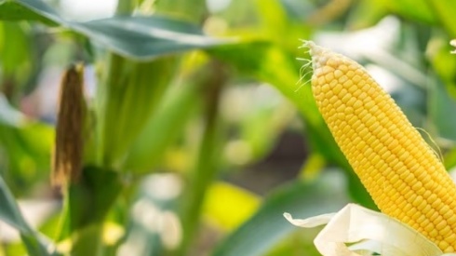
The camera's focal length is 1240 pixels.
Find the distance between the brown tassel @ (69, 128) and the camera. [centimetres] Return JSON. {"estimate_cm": 107.1}
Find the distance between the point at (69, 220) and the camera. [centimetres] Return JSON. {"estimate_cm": 110.8}
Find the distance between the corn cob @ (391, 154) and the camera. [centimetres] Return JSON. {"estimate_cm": 87.8}
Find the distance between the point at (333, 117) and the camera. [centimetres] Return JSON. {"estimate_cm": 87.5}
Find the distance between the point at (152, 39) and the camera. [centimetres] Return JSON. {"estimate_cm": 106.6}
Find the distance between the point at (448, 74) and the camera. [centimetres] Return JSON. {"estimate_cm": 137.5}
